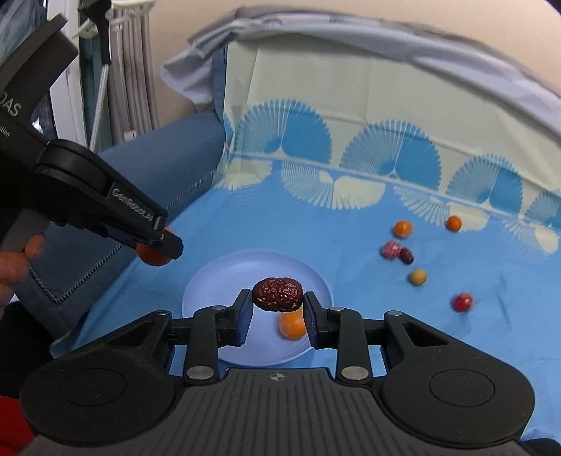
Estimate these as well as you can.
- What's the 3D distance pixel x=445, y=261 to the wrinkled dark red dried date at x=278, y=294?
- I get 41.2 cm.
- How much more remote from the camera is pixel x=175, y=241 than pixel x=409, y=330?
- Something like 11.9 cm.
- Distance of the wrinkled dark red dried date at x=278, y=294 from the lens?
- I'd say 13.5 cm.
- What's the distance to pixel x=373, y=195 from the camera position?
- Somewhere near 59.9 cm.
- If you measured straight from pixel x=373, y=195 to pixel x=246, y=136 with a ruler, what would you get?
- Looks like 36.6 cm.
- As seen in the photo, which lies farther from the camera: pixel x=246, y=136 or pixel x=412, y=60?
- Pixel x=246, y=136 is farther.
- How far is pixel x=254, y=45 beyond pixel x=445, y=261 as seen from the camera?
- By about 17.2 cm.
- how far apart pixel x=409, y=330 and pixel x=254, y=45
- Estimated: 75.8 cm.
